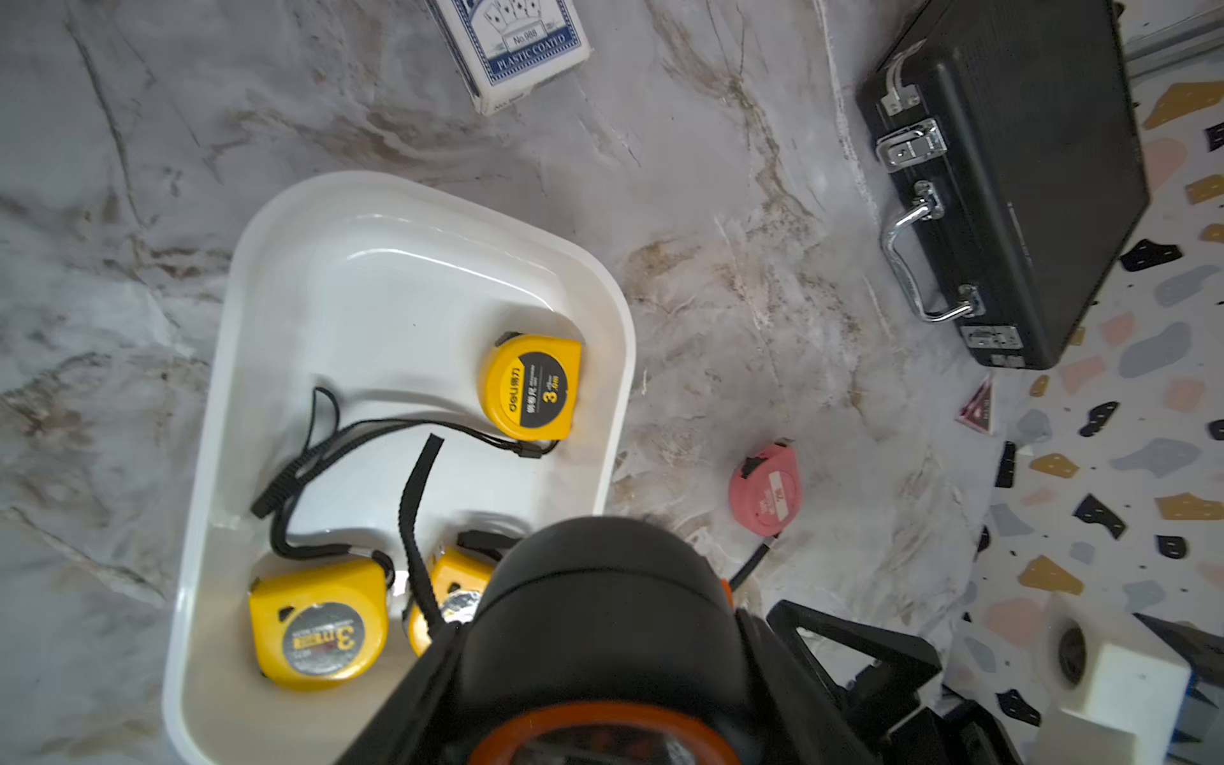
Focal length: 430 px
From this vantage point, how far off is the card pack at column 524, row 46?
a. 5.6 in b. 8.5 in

b. 8.5 in

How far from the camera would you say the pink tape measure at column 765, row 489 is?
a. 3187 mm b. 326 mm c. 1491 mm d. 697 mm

b. 326 mm

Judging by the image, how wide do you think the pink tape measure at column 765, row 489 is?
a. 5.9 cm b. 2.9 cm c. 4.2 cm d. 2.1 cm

a. 5.9 cm

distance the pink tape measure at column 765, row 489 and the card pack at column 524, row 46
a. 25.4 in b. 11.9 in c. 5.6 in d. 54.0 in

b. 11.9 in

